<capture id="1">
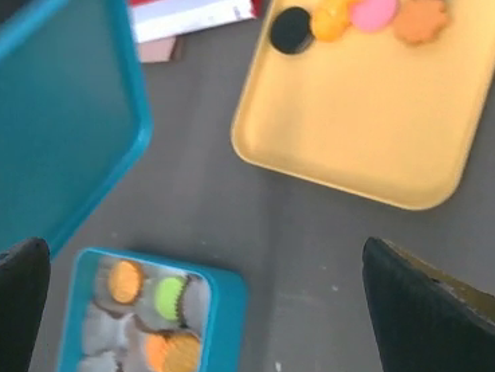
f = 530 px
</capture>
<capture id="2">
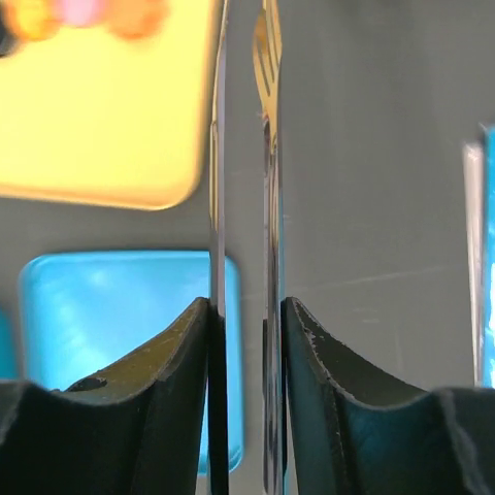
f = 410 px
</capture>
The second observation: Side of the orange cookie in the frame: left.
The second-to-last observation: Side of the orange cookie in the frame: right.
